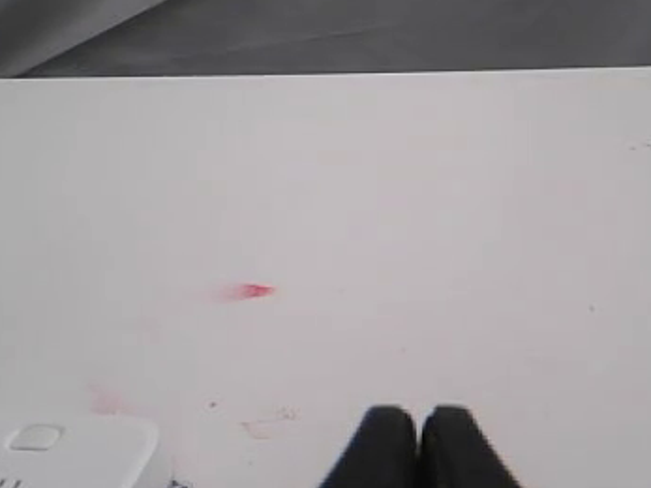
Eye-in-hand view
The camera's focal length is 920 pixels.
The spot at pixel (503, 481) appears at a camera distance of 0.09 m.
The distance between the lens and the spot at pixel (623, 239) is 0.46 m.
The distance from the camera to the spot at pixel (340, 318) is 0.45 m.
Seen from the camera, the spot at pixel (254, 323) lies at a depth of 0.45 m.
